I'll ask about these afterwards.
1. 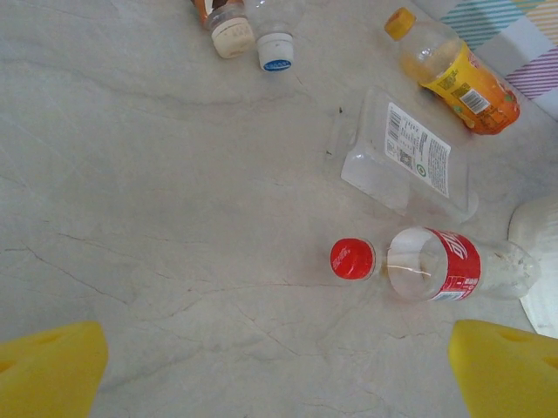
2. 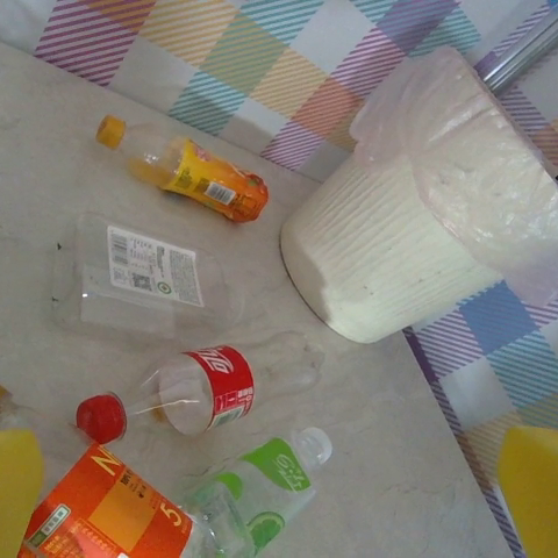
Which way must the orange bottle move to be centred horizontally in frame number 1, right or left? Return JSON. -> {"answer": "left"}
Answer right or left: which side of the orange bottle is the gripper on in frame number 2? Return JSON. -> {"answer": "right"}
